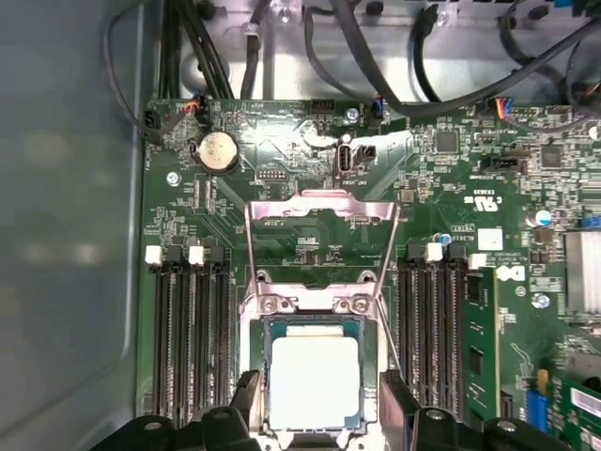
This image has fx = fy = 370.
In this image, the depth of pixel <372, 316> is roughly 193 mm.
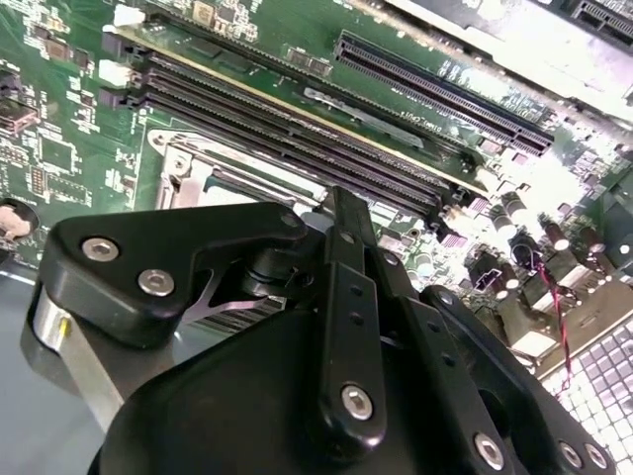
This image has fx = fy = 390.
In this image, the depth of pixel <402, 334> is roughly 96 mm.
